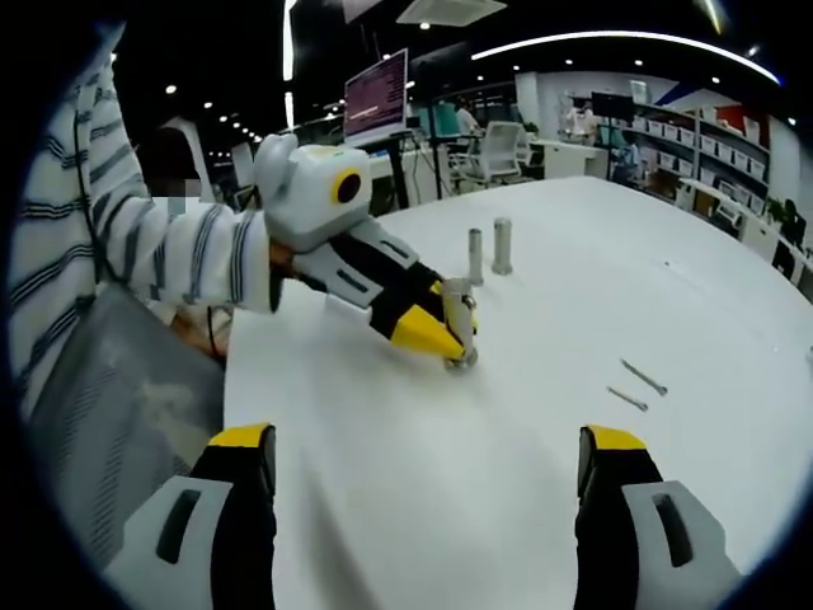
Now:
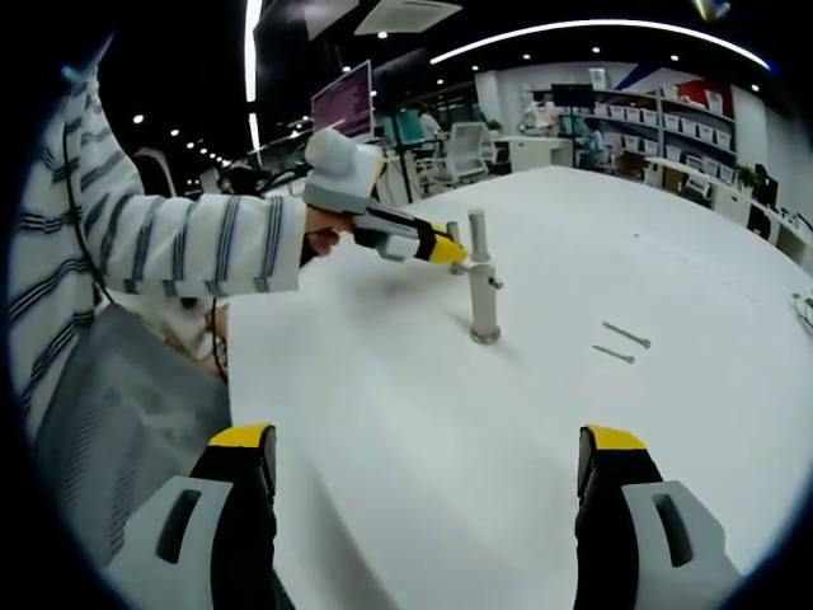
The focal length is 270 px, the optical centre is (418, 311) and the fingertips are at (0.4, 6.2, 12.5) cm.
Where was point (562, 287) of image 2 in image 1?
[582, 314]
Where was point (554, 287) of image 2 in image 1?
[574, 313]
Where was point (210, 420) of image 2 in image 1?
[206, 402]
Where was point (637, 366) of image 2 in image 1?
[650, 414]
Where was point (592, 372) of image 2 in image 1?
[604, 411]
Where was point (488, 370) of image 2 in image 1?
[493, 394]
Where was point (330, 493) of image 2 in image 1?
[326, 490]
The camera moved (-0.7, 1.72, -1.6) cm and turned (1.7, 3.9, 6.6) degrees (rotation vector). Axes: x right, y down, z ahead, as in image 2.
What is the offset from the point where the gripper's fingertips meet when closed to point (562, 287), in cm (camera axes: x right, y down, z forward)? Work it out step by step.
Match in image 1: (582, 314)
Lens distortion: large, but it has little effect on this depth
Without the rotation = (582, 314) rotated by (-1.7, -3.9, -6.6) degrees = (558, 305)
Shift in y = 305 - 287 = 18 px
Pixels from centre = 305 - 311 = -6 px
Depth = (focal length * move down - pixels from centre * move ahead) / shift = (270 * 1.72 - (-6) * (-1.6)) / 18 = (464.4 - 9.6) / 18 = 454.8 / 18 = 25.3 cm
Right of the camera ~ 15.0 cm
Down from the camera ~ -2.5 cm
From the fingertips = (right, down, depth) - fingertips = (15.0, -2.5, 25.3) - (0.4, 6.2, 12.5) = (14.6, -8.7, 12.8) cm
Between the fingers? no
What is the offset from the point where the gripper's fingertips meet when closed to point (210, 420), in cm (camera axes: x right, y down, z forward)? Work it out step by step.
Match in image 1: (206, 402)
Lens distortion: too large to triangulate
Depth ~ 19.4 cm
Right of the camera ~ -20.9 cm
Down from the camera ~ 10.9 cm
From the fingertips = (right, down, depth) - fingertips = (-20.9, 10.9, 19.4) - (0.4, 6.2, 12.5) = (-21.3, 4.7, 6.9) cm
Between the fingers? no
